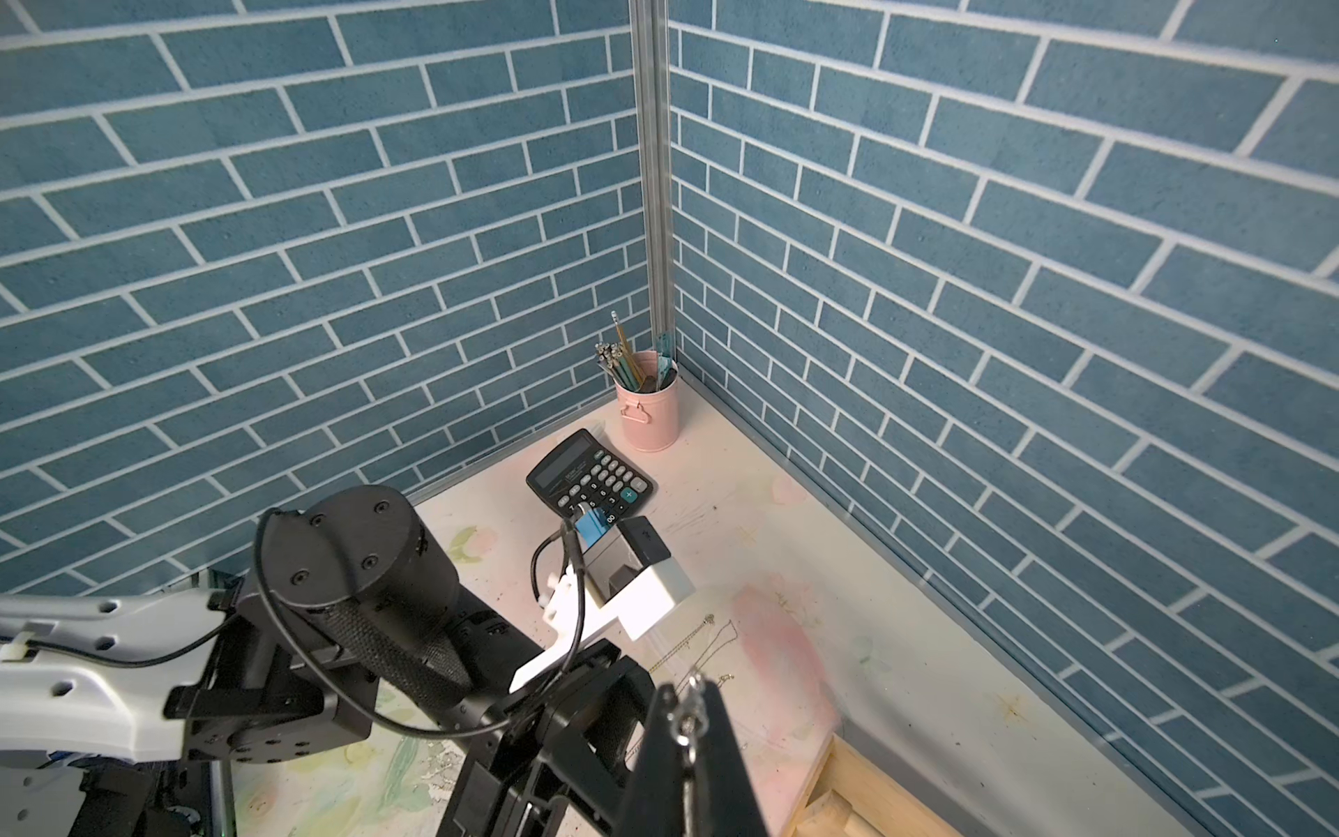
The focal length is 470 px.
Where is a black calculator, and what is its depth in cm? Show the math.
Location: (579, 475)
Edges: (564, 516), (613, 453)
Apparent span = √((613 - 564)² + (516 - 453)²) = 80 px
Real span ≈ 11.2 cm
Depth = focal length × real span / apparent span = 470 × 11.2 / 80 = 65.8 cm
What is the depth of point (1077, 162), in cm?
32.2
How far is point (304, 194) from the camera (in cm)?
46.6
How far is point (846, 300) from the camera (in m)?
0.525
